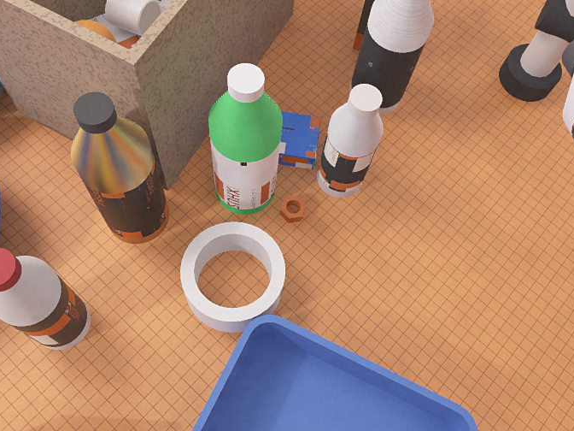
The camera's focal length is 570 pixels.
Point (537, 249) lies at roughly sixty-five centimetres from the camera.
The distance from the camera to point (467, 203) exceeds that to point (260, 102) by eighteen centimetres.
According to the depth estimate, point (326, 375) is fifty-seven centimetres from the camera.
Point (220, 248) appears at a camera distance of sixty-one centimetres.
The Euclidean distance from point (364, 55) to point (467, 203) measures twenty-one centimetres.
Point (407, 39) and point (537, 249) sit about twenty-eight centimetres from each other.
